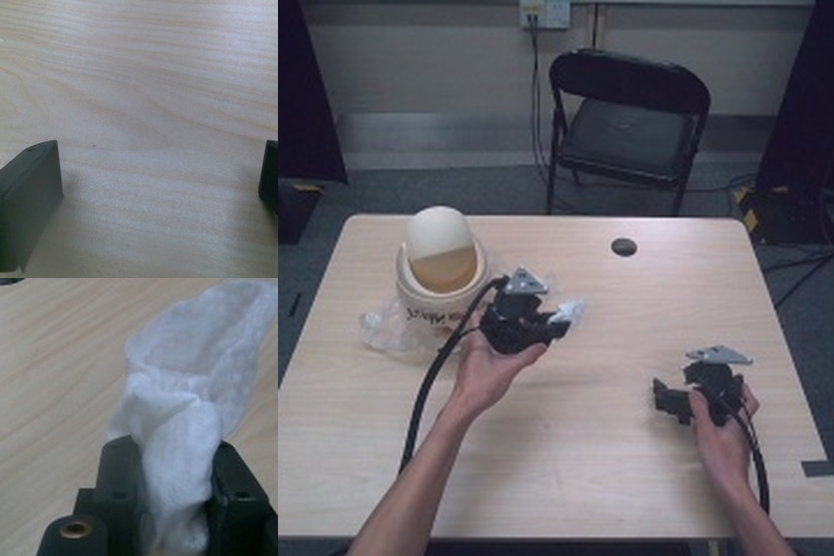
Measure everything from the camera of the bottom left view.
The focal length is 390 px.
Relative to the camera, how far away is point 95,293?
13.24 inches

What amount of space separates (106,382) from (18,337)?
77 millimetres

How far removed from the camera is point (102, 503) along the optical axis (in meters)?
0.075

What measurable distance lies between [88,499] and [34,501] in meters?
0.139

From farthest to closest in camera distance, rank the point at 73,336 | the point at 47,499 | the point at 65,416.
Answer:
the point at 73,336
the point at 65,416
the point at 47,499

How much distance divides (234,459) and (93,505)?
37 mm

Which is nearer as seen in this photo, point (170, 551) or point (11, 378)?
point (170, 551)

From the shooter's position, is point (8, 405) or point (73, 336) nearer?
point (8, 405)

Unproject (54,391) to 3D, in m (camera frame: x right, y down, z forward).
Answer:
(-0.057, -0.017, 0.262)

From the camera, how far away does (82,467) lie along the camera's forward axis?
227 millimetres

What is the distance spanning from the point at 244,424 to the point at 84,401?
0.109 m

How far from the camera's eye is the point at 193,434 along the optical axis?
0.092 m

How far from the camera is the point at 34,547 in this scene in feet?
0.636

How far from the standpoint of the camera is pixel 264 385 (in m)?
0.290

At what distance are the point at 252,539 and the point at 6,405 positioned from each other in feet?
0.676

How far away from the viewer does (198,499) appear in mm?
85

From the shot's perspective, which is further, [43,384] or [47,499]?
[43,384]

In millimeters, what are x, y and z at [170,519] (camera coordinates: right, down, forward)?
(7, 23, 85)

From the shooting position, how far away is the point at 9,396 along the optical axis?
25.5cm

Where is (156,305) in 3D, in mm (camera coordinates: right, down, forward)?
(14, -94, 335)

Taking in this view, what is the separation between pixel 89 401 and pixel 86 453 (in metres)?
0.041

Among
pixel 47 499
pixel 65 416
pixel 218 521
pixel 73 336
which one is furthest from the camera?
pixel 73 336

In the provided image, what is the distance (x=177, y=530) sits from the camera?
0.086 meters
